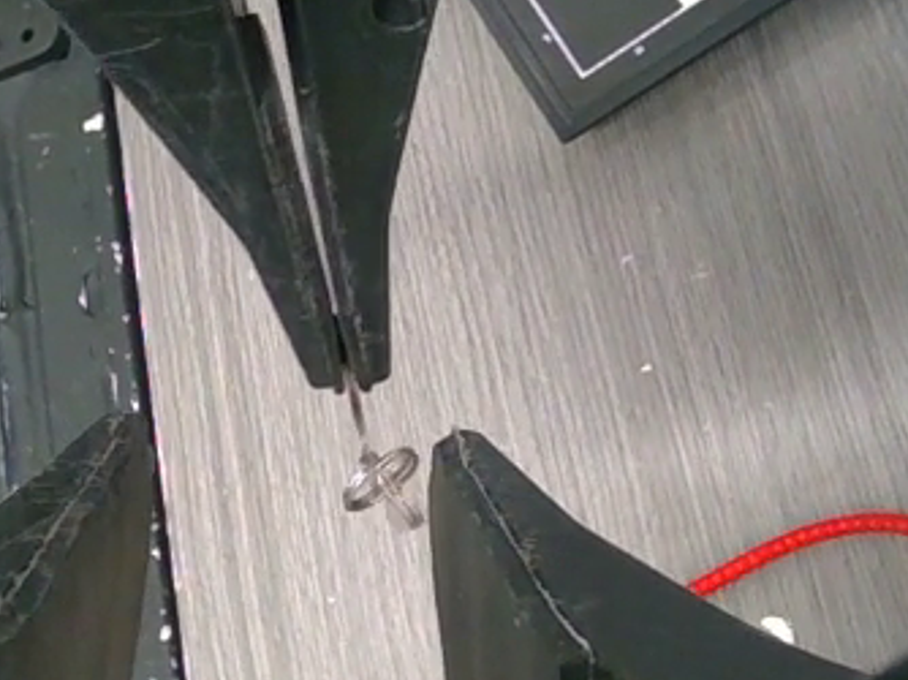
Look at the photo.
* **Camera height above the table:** 36.2 centimetres
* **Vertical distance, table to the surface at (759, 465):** 0.0 centimetres
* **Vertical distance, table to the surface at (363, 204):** 21.7 centimetres
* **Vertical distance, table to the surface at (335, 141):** 22.9 centimetres
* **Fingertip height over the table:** 22.6 centimetres
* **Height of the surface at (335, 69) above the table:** 23.9 centimetres
